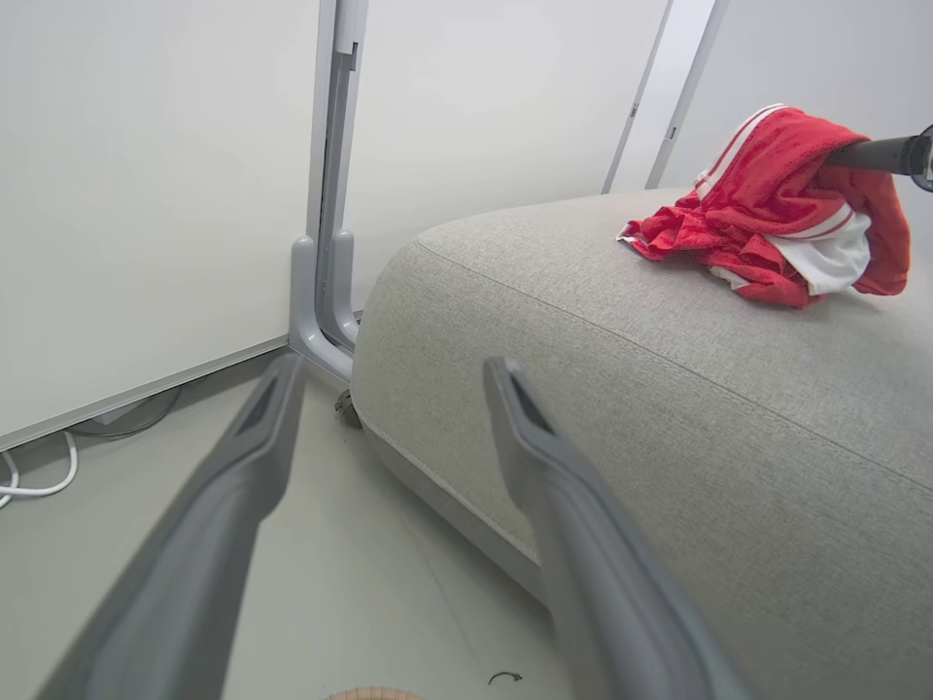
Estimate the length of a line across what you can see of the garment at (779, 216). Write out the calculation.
Real size ≈ 14.2 cm
Opposite edges: (747, 296), (819, 118)
Size in pixels = √((819 − 747)² + (296 − 118)²) = 192 px
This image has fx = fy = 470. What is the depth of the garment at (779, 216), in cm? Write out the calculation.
Distance from the camera = focal length × real size / size in pixels = 470 × 14.2 / 192 = 34.8 cm
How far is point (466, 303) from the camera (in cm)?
42.3
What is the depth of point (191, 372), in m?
0.66
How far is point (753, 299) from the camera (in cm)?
37.6
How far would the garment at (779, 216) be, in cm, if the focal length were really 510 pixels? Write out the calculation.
Distance from the camera = focal length × real size / size in pixels = 510 × 14.2 / 192 = 37.7 cm
